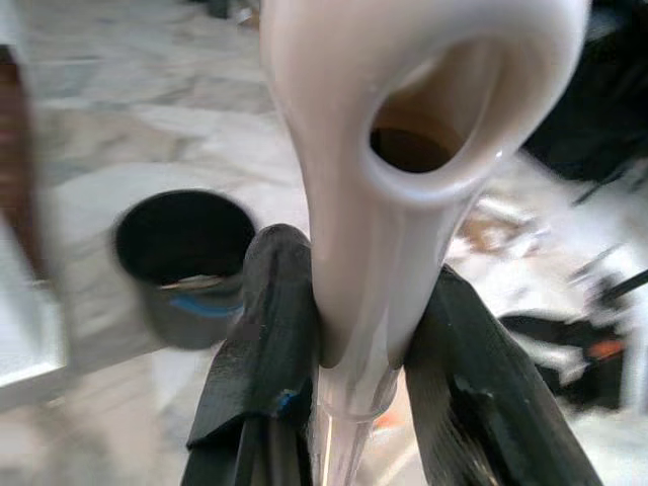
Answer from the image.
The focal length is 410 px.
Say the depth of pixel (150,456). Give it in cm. 80.4 cm.
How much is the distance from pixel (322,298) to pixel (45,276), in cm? 98.8 cm.
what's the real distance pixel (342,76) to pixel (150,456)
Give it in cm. 93.6 cm.
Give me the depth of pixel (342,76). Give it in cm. 6.2 cm.
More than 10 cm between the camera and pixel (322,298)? No.
